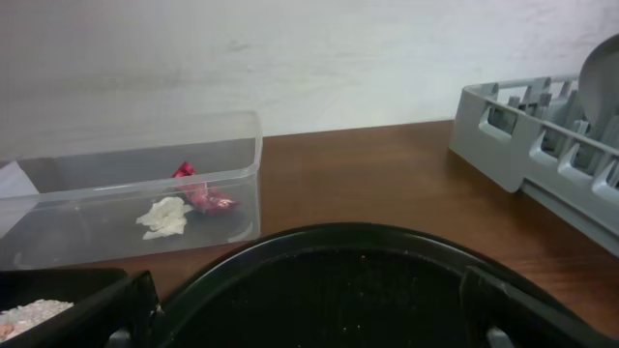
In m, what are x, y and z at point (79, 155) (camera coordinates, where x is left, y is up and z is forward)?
(0.325, 0.029, 0.440)

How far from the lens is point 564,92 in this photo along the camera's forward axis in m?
0.521

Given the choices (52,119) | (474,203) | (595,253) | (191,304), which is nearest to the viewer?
(191,304)

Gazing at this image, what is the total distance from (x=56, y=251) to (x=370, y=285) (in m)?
0.321

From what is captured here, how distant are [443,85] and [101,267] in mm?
626

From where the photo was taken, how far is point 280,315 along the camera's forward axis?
10.72 inches

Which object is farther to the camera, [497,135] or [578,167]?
[497,135]

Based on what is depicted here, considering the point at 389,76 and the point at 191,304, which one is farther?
the point at 389,76

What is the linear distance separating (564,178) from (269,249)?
1.075 feet

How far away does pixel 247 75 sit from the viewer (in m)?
0.566

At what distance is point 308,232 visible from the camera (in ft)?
1.100

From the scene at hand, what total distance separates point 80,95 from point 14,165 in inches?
7.92

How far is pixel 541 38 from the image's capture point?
0.587 meters

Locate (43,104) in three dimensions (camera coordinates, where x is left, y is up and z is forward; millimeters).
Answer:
(470, 125, 548)

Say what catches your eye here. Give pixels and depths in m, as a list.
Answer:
- tub [127,188]: 0.286 m

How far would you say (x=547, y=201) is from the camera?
1.231 feet

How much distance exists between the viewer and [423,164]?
19.67 inches

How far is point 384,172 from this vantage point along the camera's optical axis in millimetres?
485
